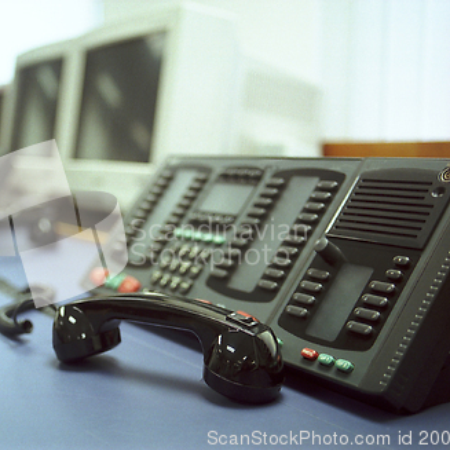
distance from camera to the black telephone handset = 0.68 m
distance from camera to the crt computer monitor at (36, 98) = 1.48 m
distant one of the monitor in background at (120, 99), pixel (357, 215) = the monitor in background at (120, 99)
